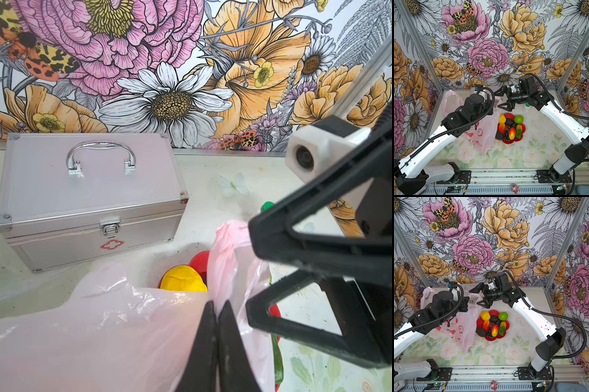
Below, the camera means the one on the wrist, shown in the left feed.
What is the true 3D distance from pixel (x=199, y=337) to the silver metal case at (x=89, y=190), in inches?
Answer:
12.9 inches
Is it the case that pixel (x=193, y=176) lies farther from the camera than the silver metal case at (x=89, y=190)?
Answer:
Yep
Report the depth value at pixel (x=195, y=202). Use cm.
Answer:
57.7 centimeters
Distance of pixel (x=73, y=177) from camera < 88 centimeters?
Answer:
Yep
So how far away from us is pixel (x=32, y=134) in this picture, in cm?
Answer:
37.5 centimeters
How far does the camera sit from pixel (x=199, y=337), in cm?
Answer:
7.3 centimeters
